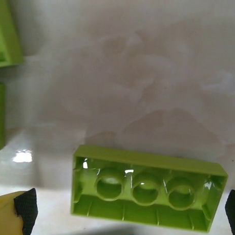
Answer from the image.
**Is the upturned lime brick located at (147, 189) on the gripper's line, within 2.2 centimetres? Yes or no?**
yes

